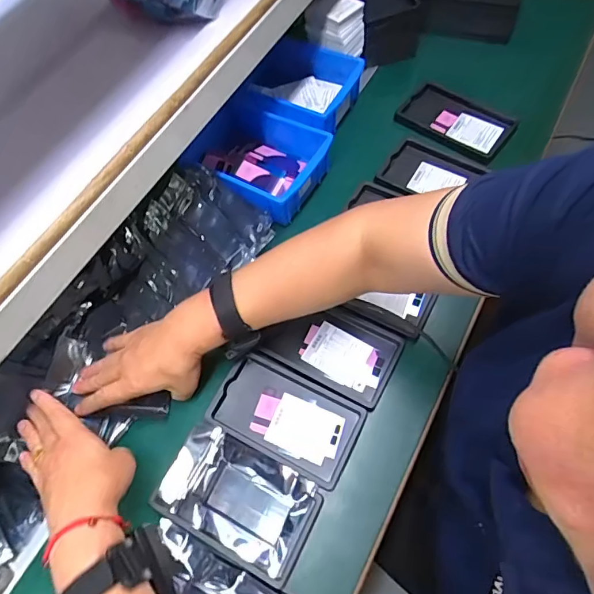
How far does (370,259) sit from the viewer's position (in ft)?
1.35

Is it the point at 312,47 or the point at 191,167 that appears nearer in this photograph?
the point at 191,167

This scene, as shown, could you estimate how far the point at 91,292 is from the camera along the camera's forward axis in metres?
0.57

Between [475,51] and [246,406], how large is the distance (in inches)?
26.63

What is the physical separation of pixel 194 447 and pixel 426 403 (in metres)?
0.26

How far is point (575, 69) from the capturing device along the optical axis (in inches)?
31.22

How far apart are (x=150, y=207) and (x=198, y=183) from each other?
72 millimetres

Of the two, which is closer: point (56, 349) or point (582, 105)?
point (56, 349)

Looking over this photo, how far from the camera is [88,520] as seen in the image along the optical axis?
34.7cm

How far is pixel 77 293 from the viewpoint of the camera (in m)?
0.56

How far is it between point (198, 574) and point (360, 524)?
16.7cm

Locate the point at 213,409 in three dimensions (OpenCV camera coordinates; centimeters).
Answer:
(-9.4, 12.7, 50.1)

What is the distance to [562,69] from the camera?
0.79 meters

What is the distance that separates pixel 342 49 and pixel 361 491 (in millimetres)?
615

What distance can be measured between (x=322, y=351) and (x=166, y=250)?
238 millimetres

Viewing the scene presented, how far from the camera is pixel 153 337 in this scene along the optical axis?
455mm

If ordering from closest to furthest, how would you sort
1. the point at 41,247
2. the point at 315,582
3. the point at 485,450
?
the point at 485,450, the point at 41,247, the point at 315,582

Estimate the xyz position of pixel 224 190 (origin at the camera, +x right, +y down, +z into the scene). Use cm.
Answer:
(-9.5, -14.0, 58.5)

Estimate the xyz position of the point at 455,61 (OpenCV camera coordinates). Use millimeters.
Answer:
(271, -403, 762)

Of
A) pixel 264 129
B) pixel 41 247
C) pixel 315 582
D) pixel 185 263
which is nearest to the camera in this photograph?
pixel 41 247

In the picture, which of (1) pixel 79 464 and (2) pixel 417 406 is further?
(2) pixel 417 406

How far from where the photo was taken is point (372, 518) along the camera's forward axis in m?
0.45

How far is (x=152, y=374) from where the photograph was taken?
0.46 m
